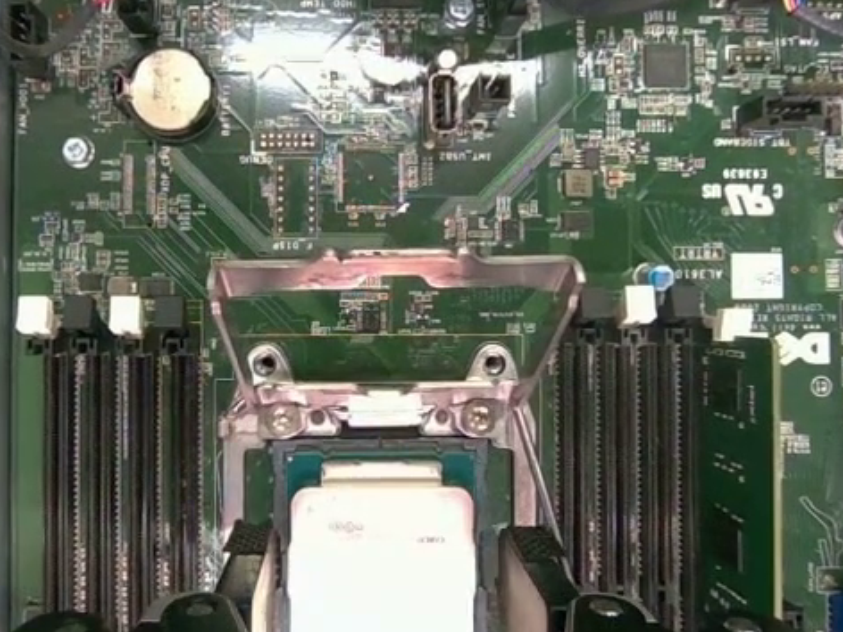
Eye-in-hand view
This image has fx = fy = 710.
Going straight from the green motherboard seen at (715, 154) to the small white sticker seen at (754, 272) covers 3 cm.
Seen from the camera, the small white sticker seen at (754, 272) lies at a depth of 18 cm.
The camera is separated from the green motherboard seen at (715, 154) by 18 cm.
